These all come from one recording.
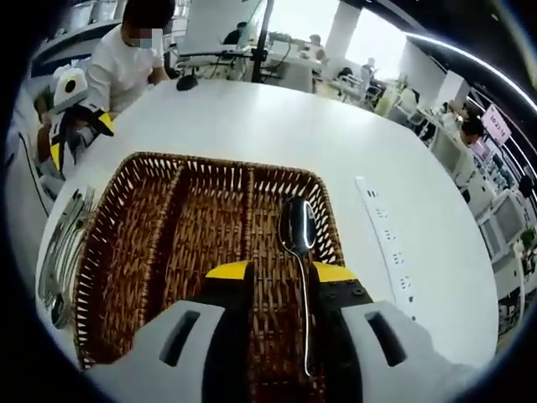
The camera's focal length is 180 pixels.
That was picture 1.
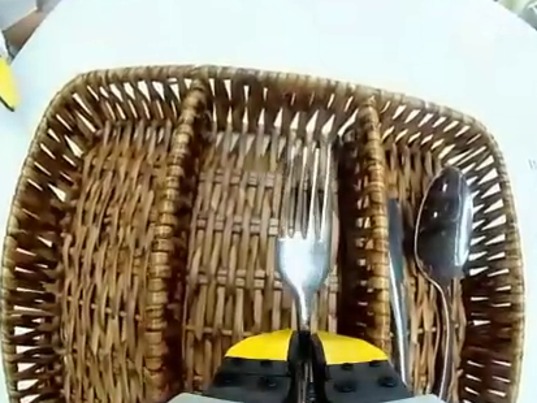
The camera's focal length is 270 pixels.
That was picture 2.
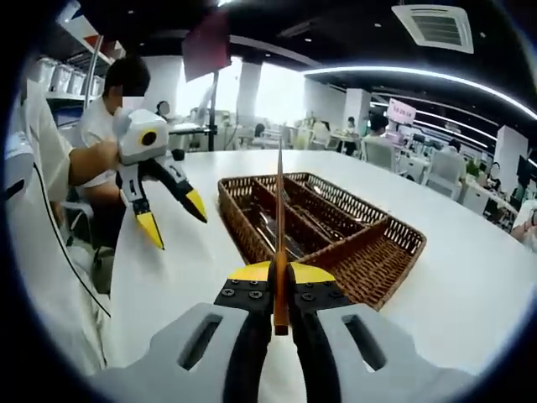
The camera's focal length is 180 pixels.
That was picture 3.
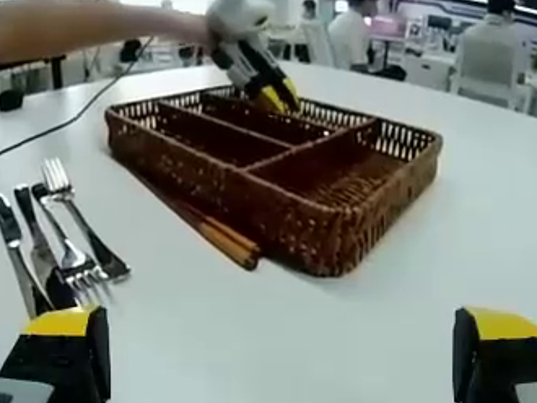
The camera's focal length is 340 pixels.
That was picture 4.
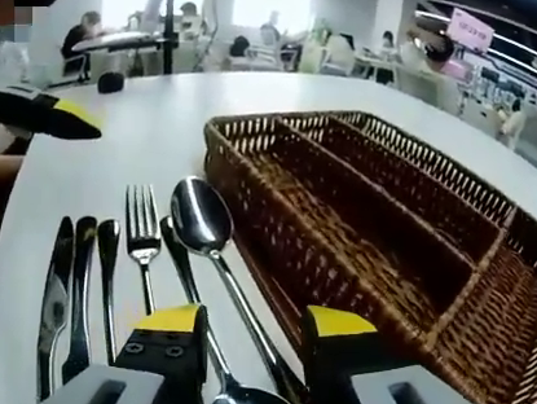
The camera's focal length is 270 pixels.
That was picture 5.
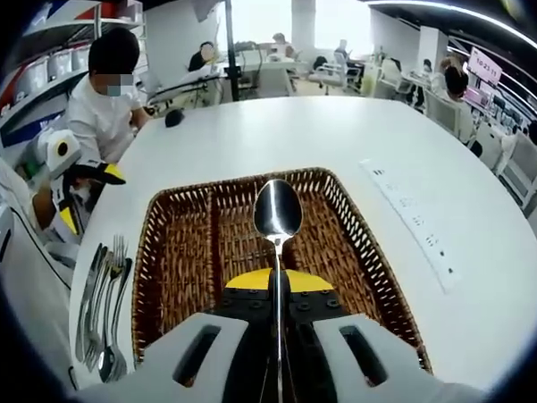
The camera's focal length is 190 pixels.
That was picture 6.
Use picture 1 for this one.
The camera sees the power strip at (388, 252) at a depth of 216mm.
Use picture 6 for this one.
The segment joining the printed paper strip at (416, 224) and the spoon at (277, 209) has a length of 244mm.
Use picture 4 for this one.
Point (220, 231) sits 263mm from the camera.
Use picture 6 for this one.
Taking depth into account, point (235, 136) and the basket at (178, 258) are 321mm apart.
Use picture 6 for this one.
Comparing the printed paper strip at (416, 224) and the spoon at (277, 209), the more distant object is the printed paper strip.
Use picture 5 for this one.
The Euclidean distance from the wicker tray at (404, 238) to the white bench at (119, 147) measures 318mm.
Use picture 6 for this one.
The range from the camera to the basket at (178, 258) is 218mm.
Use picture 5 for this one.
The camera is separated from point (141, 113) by 400mm.
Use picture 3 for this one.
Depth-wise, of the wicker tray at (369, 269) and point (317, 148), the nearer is the wicker tray at (369, 269).
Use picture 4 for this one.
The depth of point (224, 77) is 927mm.
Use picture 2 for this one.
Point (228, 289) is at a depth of 125mm.
